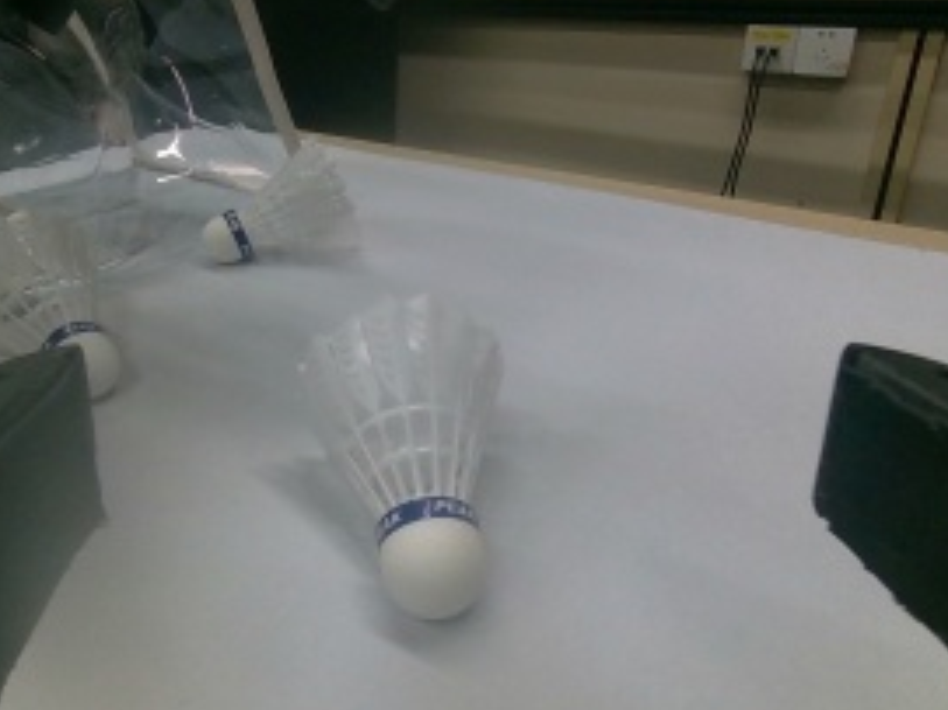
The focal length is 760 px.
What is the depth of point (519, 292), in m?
0.356
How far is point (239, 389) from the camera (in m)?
0.285
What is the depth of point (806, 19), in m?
1.332
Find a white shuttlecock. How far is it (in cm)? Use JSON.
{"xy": [418, 442], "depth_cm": 19.4}
